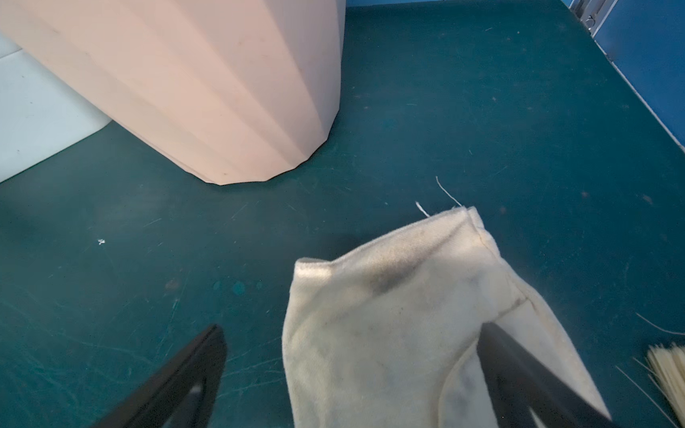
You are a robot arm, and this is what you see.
1. Report the depth value at the peach pot seen at x=212, y=69. Roughly is fine. Answer in a sentence.
By my estimate, the peach pot seen at x=212, y=69 is 13 cm from the camera.
2. Say the depth of the surface at x=222, y=186. Roughly is fine. Answer in a sentence.
From the lens, the surface at x=222, y=186 is about 22 cm away.
3. Tell me the distance between the camera and the cream cloth seen at x=399, y=318. Roughly is fine. Answer in a sentence.
The photo places the cream cloth seen at x=399, y=318 at a depth of 15 cm.
4. What is the direct line distance between the surface at x=644, y=130 and the peach pot seen at x=212, y=69? Roughly is fine. Reply in plain English.
Straight-line distance, the surface at x=644, y=130 to the peach pot seen at x=212, y=69: 32 cm.
5. distance from the cream cloth seen at x=399, y=318 to the surface at x=614, y=158? Roughly is fine. Answer in a sentence.
The 3D distance between the cream cloth seen at x=399, y=318 and the surface at x=614, y=158 comes to 21 cm.
